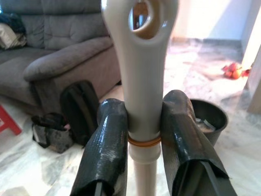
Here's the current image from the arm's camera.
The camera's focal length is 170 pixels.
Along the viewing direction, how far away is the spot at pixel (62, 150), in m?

Roughly 1.046m.

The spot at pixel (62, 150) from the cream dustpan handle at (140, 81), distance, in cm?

Roughly 111.9cm.

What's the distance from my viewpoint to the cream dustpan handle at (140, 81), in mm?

Roughly 75mm.

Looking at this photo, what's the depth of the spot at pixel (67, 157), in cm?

Roughly 102.2cm.

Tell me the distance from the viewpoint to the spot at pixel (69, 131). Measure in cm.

Roughly 101.1cm.

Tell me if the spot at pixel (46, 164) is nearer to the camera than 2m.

Yes.

